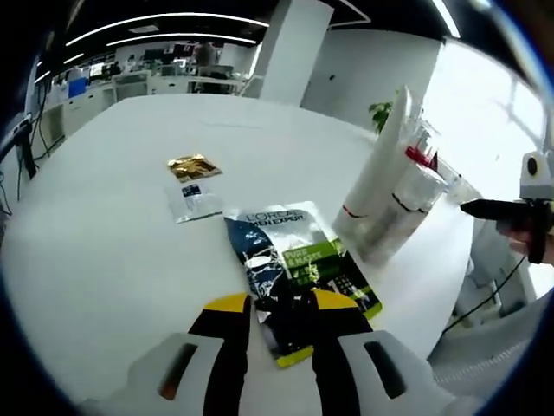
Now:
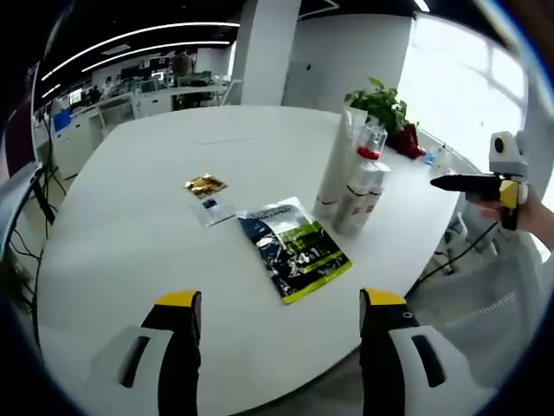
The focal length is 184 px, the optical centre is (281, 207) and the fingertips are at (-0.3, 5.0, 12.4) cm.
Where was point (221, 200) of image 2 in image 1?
[208, 189]
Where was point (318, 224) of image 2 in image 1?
[340, 245]
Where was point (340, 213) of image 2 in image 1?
[375, 233]
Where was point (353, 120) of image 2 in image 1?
[411, 109]
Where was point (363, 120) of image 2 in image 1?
[420, 110]
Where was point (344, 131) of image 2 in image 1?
[397, 122]
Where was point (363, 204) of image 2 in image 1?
[407, 224]
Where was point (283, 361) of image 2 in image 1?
out of view
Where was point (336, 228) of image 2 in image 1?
[363, 253]
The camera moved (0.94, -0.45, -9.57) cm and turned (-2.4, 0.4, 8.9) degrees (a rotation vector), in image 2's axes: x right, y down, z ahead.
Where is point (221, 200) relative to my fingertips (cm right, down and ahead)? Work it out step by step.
In image 1: (208, 189)
Lens distortion: too large to triangulate
Depth: about 31.3 cm
Right of the camera: about -10.4 cm
Down from the camera: about -1.4 cm
From the fingertips = (right, down, depth) - fingertips = (-10.4, -1.4, 31.3) - (-0.3, 5.0, 12.4) = (-10.1, -6.4, 18.9) cm
Is that point where the fingertips would close? no
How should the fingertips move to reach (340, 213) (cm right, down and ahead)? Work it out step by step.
In image 1: (375, 233)
Lens distortion: too large to triangulate
Depth: about 27.7 cm
Right of the camera: about 9.3 cm
Down from the camera: about 0.9 cm
From the fingertips = (right, down, depth) - fingertips = (9.3, 0.9, 27.7) - (-0.3, 5.0, 12.4) = (9.6, -4.1, 15.3) cm
Is that point where the fingertips would close? no
